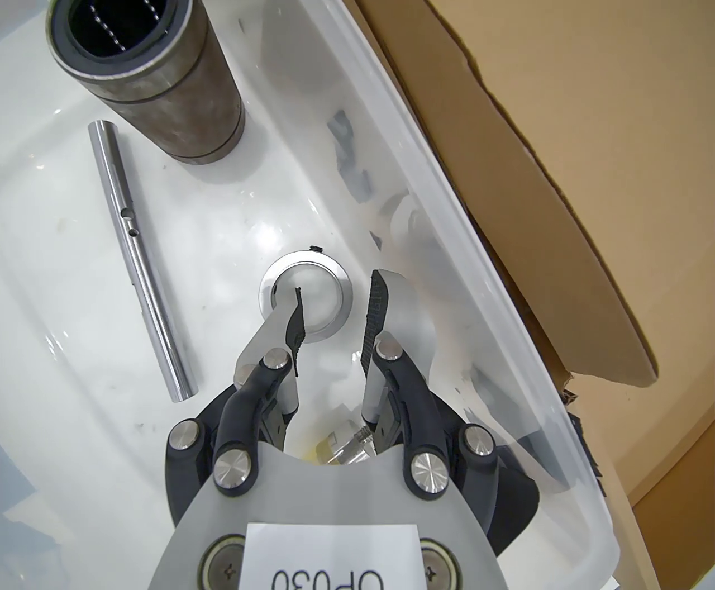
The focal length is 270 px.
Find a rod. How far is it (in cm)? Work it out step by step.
Position in the image: (141, 262)
Edge pixels: (97, 120), (184, 400)
Span in the image = sqrt((184 - 97)^2 + (400 - 120)^2) = 293 px
Physical span: about 15.5 cm
Depth = focal length * physical span / span in the image = 270 * 15.5 / 293 = 14.3 cm
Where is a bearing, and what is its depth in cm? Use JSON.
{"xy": [167, 95], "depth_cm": 9.2}
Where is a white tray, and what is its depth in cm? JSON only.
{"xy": [447, 312], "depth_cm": 9.0}
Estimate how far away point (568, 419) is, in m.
0.070
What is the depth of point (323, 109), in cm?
8.7
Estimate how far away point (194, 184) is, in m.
0.147
